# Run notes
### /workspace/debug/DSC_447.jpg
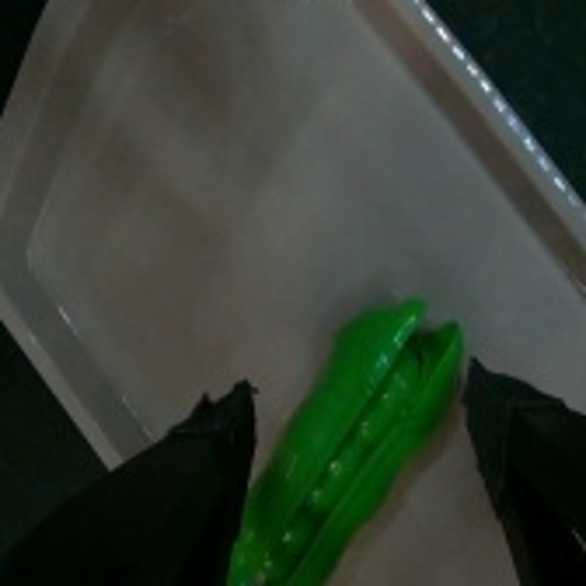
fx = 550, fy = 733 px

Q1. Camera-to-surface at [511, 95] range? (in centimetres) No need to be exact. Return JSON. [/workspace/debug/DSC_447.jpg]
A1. {"estimate_cm": 15}

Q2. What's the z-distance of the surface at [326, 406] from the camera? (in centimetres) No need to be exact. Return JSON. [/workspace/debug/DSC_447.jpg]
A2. {"estimate_cm": 15}

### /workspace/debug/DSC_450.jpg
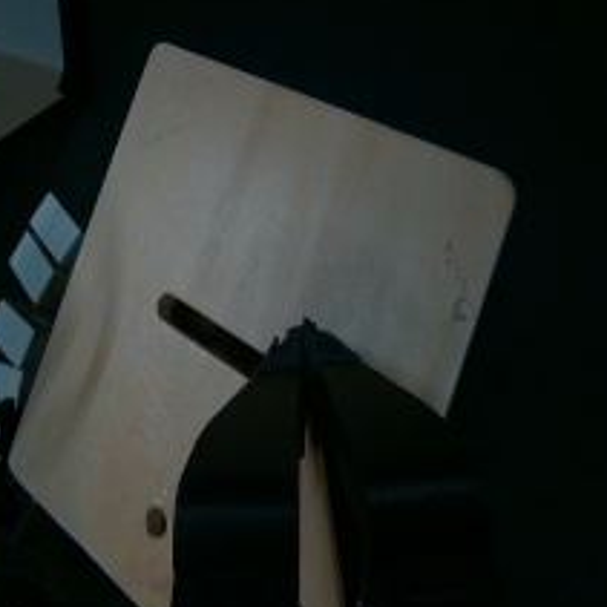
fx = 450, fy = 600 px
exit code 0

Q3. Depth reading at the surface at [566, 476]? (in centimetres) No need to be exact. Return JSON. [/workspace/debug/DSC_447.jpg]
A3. {"estimate_cm": 9}

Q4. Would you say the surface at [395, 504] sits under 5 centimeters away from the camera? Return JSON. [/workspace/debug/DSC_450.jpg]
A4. {"estimate": false}

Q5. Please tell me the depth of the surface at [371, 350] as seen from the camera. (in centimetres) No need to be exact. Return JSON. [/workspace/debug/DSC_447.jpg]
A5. {"estimate_cm": 15}

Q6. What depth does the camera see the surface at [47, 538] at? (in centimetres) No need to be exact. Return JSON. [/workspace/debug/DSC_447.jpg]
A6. {"estimate_cm": 8}

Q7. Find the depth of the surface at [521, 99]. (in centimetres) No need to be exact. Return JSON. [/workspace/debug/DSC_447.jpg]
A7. {"estimate_cm": 15}

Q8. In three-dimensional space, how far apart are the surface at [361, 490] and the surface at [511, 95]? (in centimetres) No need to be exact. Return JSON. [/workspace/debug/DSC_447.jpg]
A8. {"estimate_cm": 9}

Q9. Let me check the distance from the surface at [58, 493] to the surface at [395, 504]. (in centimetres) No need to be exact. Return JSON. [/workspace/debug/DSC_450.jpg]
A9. {"estimate_cm": 18}

